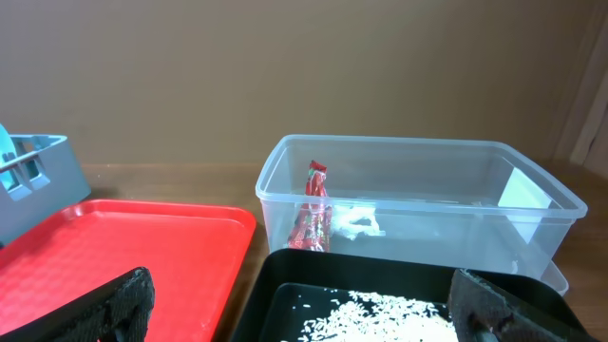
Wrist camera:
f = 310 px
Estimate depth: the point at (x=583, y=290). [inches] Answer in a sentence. The picture puts the point at (x=583, y=290) at a depth of 12.7 in.
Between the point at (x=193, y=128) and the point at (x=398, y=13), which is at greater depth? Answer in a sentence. For the point at (x=193, y=128) versus the point at (x=398, y=13), the deeper object is the point at (x=193, y=128).
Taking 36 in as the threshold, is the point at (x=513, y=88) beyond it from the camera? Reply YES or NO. NO
